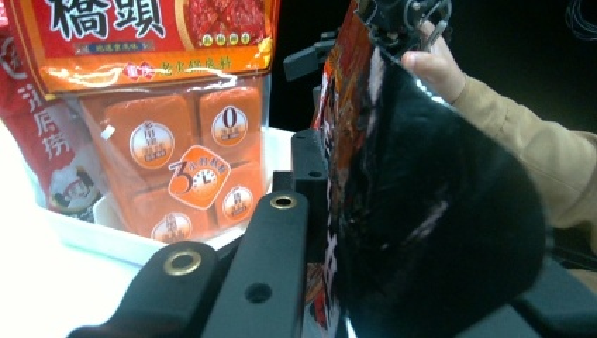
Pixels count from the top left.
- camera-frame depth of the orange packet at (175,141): 24.6 cm
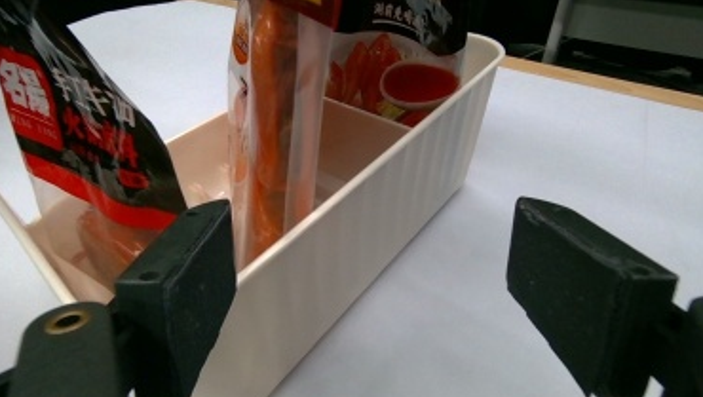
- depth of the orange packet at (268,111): 12.3 cm
